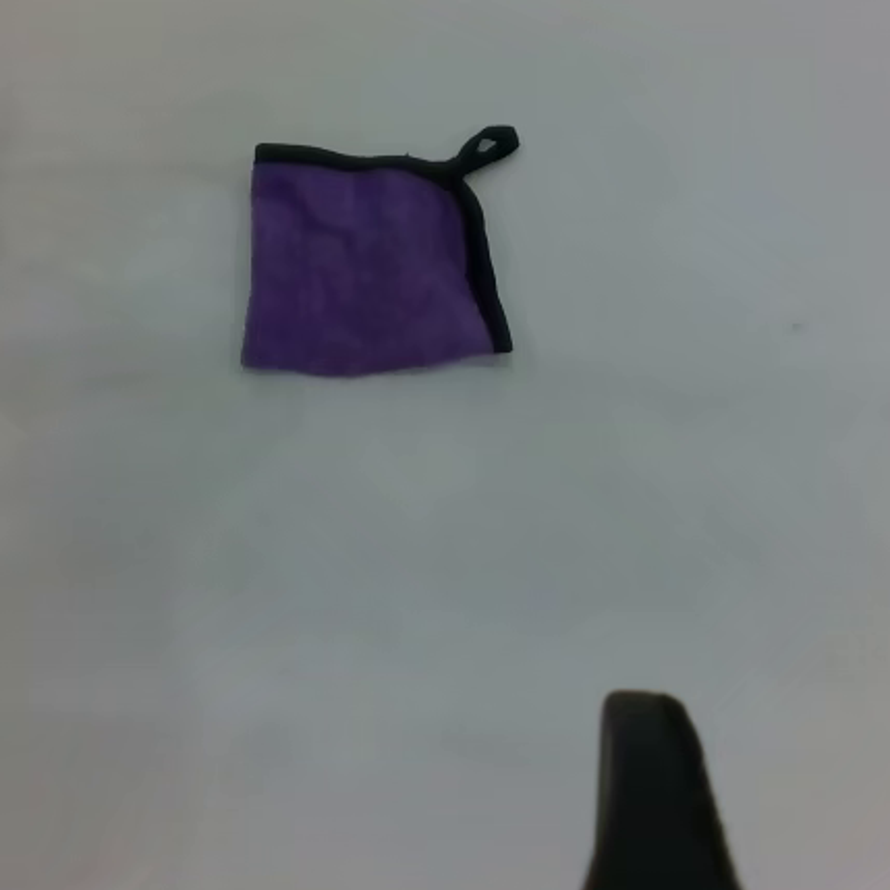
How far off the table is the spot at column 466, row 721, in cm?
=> 0.0 centimeters
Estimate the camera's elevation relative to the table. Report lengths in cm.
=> 47.1 centimeters
